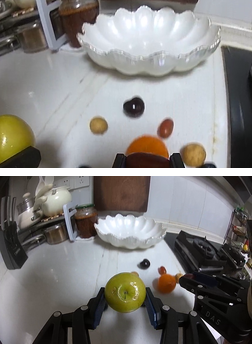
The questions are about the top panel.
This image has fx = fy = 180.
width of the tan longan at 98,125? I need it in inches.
0.9
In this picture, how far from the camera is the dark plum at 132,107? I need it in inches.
9.4
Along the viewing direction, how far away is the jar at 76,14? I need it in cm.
35.2
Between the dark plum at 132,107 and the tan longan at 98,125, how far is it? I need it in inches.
2.0
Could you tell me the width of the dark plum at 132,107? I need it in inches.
1.2
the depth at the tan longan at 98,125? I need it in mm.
220
